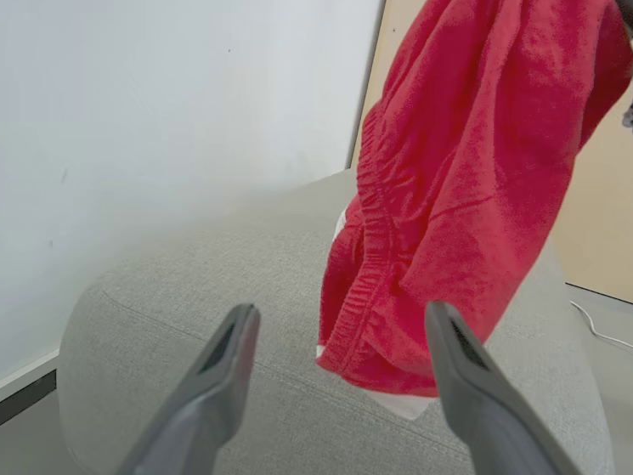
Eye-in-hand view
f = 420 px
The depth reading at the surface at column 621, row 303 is 142.8 cm.
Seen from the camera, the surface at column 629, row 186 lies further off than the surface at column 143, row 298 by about 93.2 cm.
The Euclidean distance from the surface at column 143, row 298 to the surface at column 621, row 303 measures 165.3 cm.
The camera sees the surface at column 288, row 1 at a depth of 98.1 cm.
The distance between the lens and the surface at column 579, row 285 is 147.1 cm.
